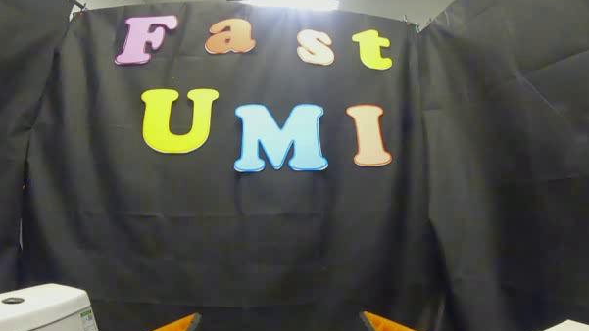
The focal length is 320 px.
Operator: How far away does the spot at <406, 124> sit from the point where this was shot?
Robot: 128.5 centimetres.
Operator: Check whether the camera can see a black cloth wall. Return a boolean.
Robot: True
